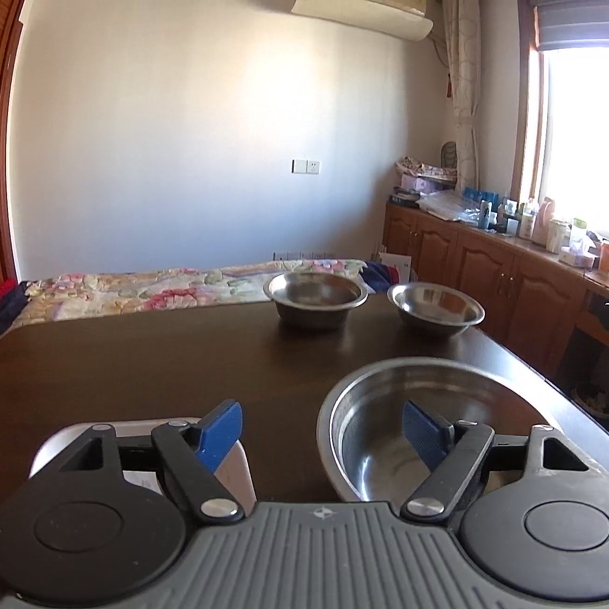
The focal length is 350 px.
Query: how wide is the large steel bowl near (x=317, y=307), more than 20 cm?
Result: No
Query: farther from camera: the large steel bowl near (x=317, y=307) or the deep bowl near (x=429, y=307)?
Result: The deep bowl
